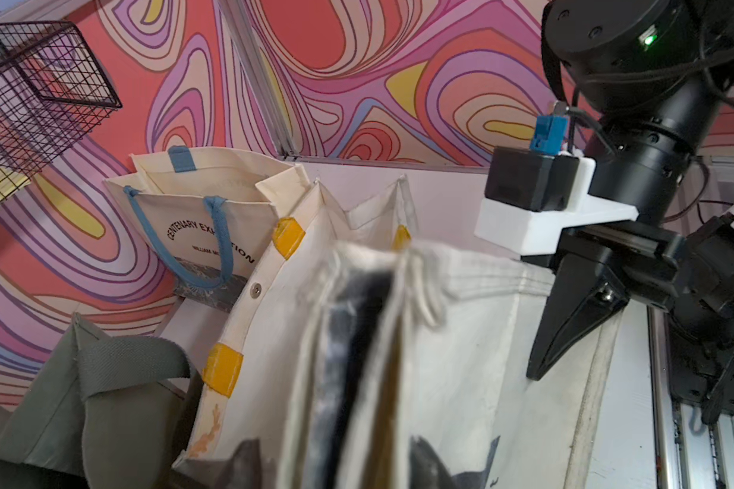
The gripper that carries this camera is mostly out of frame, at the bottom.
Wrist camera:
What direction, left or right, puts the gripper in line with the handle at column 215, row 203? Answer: left
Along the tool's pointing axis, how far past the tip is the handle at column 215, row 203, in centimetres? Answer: 39.3 cm
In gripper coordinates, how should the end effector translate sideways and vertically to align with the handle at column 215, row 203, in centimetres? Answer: left by 14.1 cm and down by 9.8 cm
